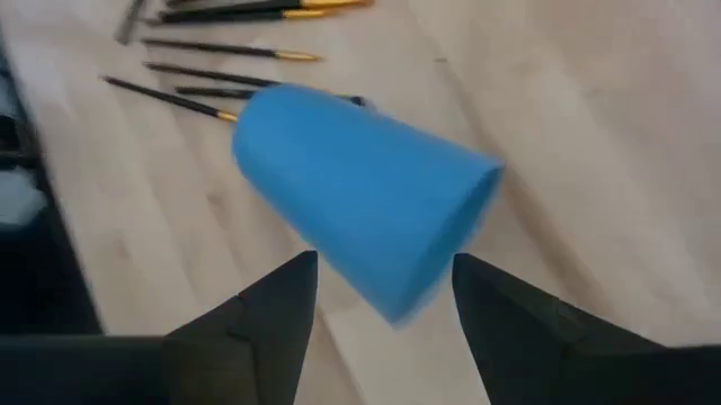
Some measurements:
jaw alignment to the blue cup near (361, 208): 0.01 m left, 0.01 m up
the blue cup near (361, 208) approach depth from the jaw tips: 0.03 m
